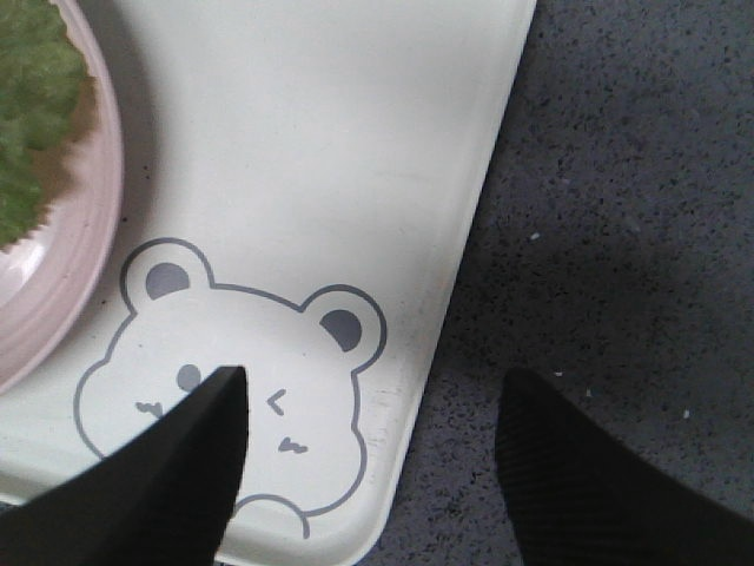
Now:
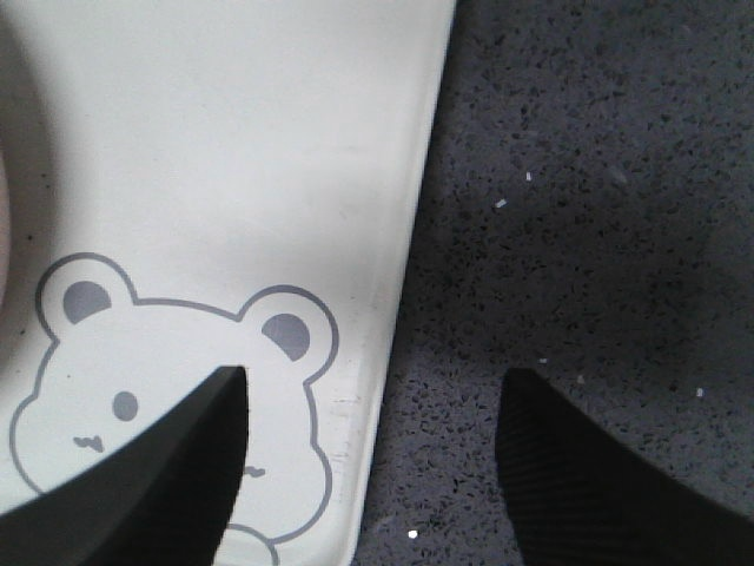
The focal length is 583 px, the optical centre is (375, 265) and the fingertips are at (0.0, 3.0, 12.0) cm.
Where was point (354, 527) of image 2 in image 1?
[385, 506]
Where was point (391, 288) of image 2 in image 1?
[438, 298]
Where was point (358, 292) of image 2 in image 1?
[408, 298]
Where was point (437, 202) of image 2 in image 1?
[481, 229]
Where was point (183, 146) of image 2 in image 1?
[271, 156]
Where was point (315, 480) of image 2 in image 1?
[351, 461]
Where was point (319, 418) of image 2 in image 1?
[362, 404]
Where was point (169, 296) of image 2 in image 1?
[242, 284]
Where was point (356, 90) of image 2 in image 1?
[425, 128]
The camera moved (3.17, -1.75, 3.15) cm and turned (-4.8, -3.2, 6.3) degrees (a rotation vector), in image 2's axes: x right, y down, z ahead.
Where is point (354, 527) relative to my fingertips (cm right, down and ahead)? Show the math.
Same point in image 1: (385, 506)
Lens distortion: small
With the camera's turn undone = (385, 506) rotated by (4.8, 3.2, -6.3) degrees = (440, 447)
Parallax in x = 440 - 354 = 86 px
Pixels from centre = 440 - 375 = 65 px
Depth = (focal length × move right - pixels from centre × move ahead) / parallax = (583 × 3.17 - 65 × 3.15) / 86 = (1848.11 - 204.75) / 86 = 1643.36 / 86 = 19.1 cm
Right of the camera = (x - centre x) × depth / focal length = (354 - 375) × 19.1 / 583 = -0.7 cm
Down from the camera = (y - centre y) × depth / focal length = (527 - 265) × 19.1 / 583 = 8.6 cm
From the fingertips = (right, down, depth) - fingertips = (-0.7, 8.6, 19.1) - (0.0, 3.0, 12.0) = (-0.7, 5.6, 7.1) cm
If I closed now, would that point be between the fingertips? no
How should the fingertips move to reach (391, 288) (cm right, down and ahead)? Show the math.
Same point in image 1: (438, 298)
Lens distortion: small
With the camera's turn undone = (438, 298) rotated by (4.8, 3.2, -6.3) degrees = (472, 240)
Parallax in x = 472 - 391 = 81 px
Pixels from centre = 472 - 375 = 97 px
Depth = (focal length × move right - pixels from centre × move ahead) / parallax = (583 × 3.17 - 97 × 3.15) / 81 = (1848.11 - 305.55) / 81 = 1542.56 / 81 = 19.0 cm
Right of the camera = (x - centre x) × depth / focal length = (391 - 375) × 19.0 / 583 = 0.5 cm
Down from the camera = (y - centre y) × depth / focal length = (288 - 265) × 19.0 / 583 = 0.7 cm
From the fingertips = (right, down, depth) - fingertips = (0.5, 0.7, 19.0) - (0.0, 3.0, 12.0) = (0.5, -2.3, 7.0) cm
If I closed now, would that point be between the fingertips? no
